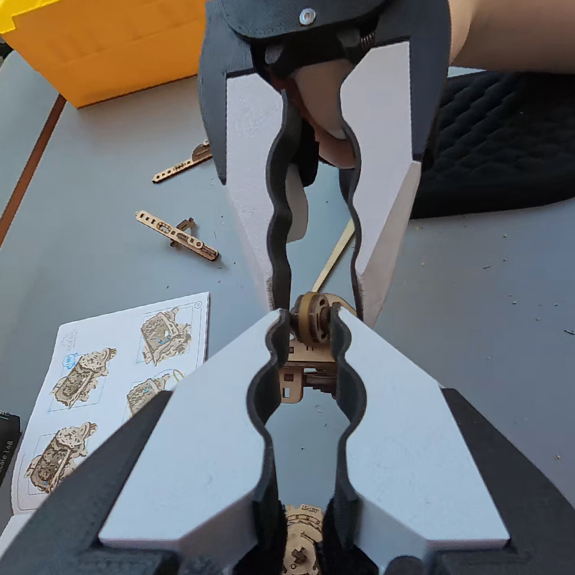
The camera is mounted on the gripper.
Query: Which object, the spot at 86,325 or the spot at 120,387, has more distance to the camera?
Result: spot at 86,325
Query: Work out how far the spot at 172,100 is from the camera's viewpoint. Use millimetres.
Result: 494
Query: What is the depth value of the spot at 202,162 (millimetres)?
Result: 417
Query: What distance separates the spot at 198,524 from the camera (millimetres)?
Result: 62
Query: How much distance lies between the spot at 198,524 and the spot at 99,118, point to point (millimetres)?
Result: 558
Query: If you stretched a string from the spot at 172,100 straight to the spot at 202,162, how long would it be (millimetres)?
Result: 124
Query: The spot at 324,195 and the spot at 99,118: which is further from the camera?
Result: spot at 99,118
